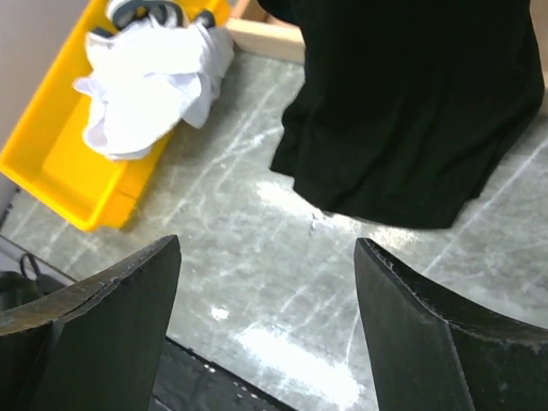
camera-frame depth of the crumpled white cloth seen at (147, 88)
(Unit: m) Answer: 0.497 metres.
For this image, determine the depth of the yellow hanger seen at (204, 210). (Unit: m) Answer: I can't find the yellow hanger in this picture.
